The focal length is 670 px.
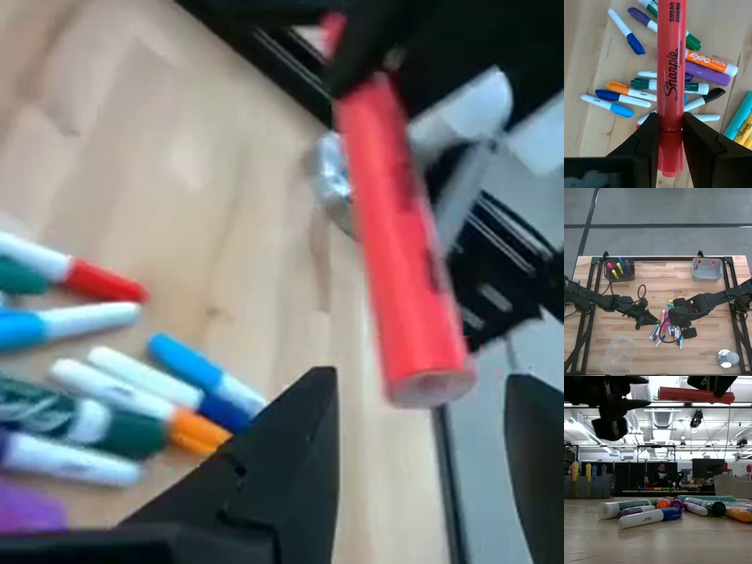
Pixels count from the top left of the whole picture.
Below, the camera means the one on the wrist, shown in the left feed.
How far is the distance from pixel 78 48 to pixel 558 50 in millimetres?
306

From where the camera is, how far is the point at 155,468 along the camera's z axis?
11.16 inches

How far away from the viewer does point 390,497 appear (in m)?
0.373

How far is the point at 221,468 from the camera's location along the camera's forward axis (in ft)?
0.239

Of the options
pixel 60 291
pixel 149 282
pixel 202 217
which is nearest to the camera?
pixel 60 291

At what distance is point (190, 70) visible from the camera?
0.475 metres

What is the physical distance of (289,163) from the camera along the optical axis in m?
0.502

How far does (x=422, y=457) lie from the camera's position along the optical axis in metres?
0.416

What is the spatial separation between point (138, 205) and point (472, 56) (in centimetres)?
23.4

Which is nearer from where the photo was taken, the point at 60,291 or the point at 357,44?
the point at 357,44

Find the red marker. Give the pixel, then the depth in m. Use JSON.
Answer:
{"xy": [396, 235], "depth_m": 0.143}

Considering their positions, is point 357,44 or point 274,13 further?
point 274,13

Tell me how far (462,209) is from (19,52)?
0.361 meters

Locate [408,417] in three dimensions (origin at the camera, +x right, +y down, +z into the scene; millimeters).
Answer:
(84, 88, 430)

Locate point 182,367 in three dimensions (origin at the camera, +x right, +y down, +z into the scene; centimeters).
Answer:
(-4.4, 3.9, 31.3)

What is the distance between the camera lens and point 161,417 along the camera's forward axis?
0.941ft

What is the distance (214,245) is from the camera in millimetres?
390

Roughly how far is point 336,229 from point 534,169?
417.2 cm
